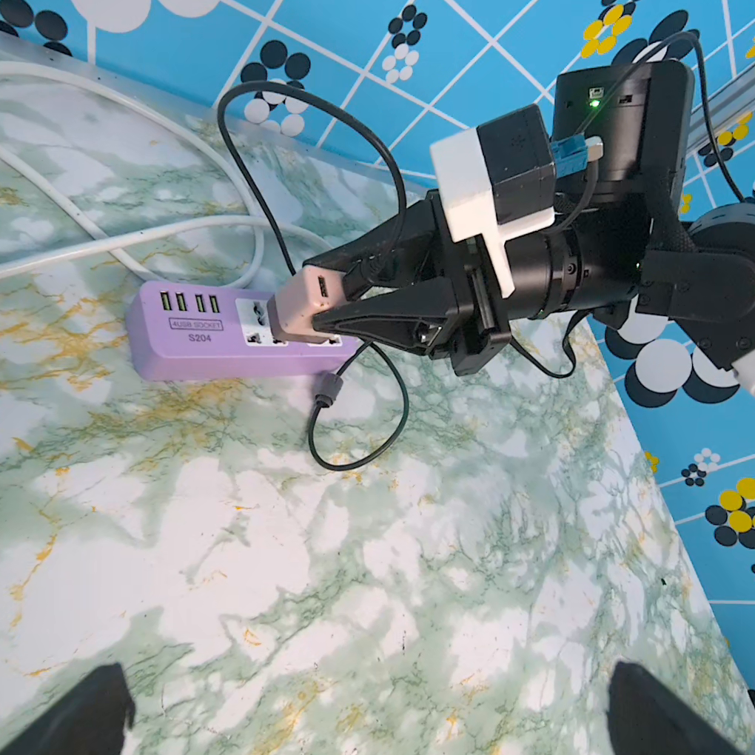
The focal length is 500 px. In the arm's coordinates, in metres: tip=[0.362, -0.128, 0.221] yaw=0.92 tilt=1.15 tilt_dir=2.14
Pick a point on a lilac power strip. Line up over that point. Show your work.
Lilac power strip: pixel (198, 330)
Where the gripper would land: (92, 721)
Offset right in the image: about 0.001 m
Offset up in the image: about 0.199 m
Image right, in the arm's axes = (cos(yaw), sin(yaw)) = (cos(0.92), sin(0.92)) = (0.606, 0.796)
Image up, in the arm's axes = (-sin(yaw), cos(yaw)) = (-0.796, 0.606)
Move = offset right * image right + offset up * image up = 0.001 * (0.606, 0.796) + 0.199 * (-0.796, 0.606) = (-0.158, 0.121) m
Target = tip + move = (0.362, -0.128) + (-0.158, 0.121) = (0.204, -0.007) m
Length of the move = sqrt((-0.158)^2 + 0.121^2) = 0.199 m
Lined up already (within 0.02 m)? 0.199 >= 0.02, so no
